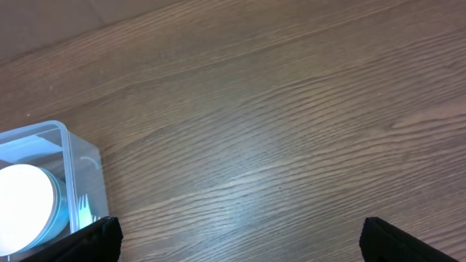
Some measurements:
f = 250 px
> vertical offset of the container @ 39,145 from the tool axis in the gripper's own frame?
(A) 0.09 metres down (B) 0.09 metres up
A
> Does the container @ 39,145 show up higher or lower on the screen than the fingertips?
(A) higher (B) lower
A
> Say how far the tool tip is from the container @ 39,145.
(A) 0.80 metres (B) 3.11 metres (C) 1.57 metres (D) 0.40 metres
D
